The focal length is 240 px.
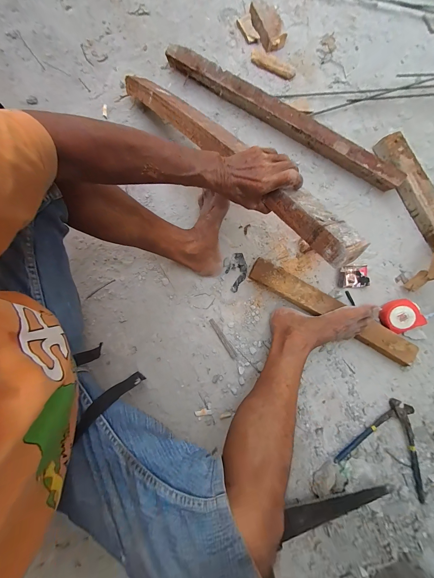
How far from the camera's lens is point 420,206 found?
0.649 m

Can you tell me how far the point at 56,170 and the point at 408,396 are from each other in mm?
836

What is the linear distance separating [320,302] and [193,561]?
19.31 inches

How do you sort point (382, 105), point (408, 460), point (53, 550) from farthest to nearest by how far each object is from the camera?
point (382, 105), point (408, 460), point (53, 550)

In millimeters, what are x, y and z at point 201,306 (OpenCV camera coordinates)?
(-38, 43, 589)

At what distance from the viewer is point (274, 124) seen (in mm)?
666

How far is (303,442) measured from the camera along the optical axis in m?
0.559

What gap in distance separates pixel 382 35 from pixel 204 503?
1359 millimetres

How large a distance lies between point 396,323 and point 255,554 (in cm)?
53.9

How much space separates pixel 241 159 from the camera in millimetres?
375

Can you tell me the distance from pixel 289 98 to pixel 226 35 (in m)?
0.301

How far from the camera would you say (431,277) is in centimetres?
56.1

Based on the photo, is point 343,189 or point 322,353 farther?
point 343,189

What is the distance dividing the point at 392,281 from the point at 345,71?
26.51 inches

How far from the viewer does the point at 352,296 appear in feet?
2.042

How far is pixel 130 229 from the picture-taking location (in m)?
0.437

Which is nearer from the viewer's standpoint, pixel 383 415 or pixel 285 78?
pixel 383 415

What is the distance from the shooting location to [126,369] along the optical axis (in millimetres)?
565

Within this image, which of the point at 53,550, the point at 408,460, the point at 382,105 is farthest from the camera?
the point at 382,105

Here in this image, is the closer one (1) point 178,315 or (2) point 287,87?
(1) point 178,315

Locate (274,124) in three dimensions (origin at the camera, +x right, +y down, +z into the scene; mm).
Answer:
(158, -450, 668)

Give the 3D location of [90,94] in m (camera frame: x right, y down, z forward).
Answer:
(-0.355, -0.547, 0.686)

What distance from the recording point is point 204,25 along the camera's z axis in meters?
0.754
